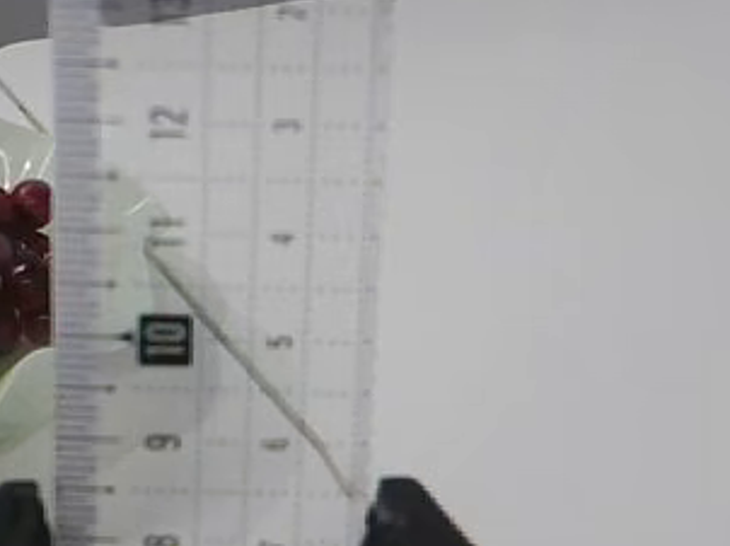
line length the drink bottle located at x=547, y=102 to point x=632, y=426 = not found
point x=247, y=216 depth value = 10.5 centimeters
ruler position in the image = x=221, y=339
